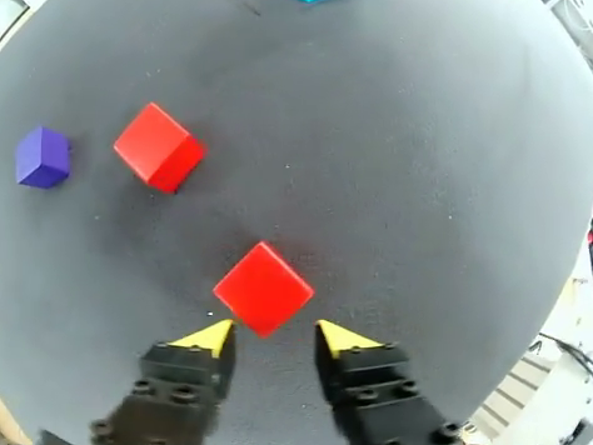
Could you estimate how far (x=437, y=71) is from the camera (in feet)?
0.48

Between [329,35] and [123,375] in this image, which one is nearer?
[123,375]

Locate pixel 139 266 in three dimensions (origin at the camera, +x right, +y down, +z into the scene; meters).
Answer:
(-0.087, 0.025, 0.126)

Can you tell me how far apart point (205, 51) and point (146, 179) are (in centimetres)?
9.8

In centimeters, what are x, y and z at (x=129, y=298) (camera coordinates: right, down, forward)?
(-9.5, 4.4, 12.5)

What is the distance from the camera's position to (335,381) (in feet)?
0.23

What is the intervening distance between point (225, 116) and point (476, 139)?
0.544 ft

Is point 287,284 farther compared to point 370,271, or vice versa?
point 370,271

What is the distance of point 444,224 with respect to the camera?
0.461 feet

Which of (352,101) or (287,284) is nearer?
(287,284)

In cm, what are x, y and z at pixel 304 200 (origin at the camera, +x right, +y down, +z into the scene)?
(0.4, -1.1, 13.5)

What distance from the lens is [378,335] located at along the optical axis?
0.439ft

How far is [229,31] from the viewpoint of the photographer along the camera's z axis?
0.14 meters

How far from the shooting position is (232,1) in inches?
5.54

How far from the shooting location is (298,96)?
13.8 cm

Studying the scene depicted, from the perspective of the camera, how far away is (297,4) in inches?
5.67

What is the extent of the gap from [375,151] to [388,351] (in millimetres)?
105

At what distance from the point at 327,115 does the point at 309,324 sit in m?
0.11

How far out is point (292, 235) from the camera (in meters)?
0.13

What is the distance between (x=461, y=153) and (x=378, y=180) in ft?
0.22

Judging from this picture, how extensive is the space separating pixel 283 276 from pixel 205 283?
51 millimetres
